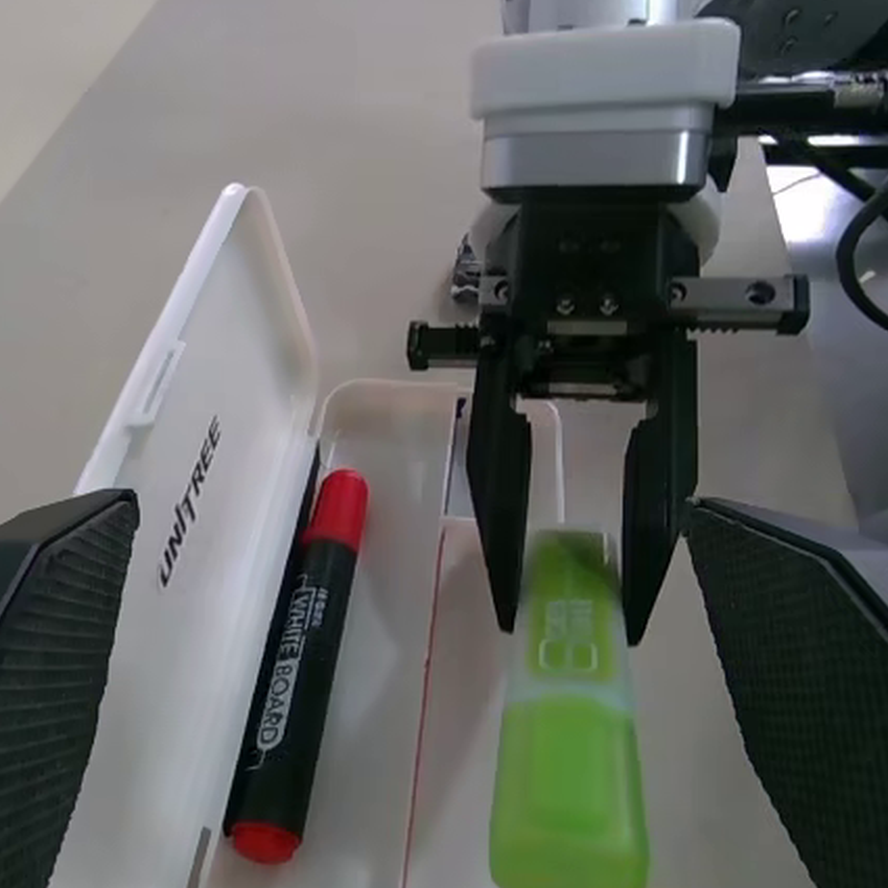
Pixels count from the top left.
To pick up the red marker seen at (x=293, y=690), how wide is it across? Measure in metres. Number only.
0.019
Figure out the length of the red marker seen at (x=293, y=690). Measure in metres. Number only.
0.108
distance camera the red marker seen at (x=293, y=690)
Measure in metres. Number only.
0.209
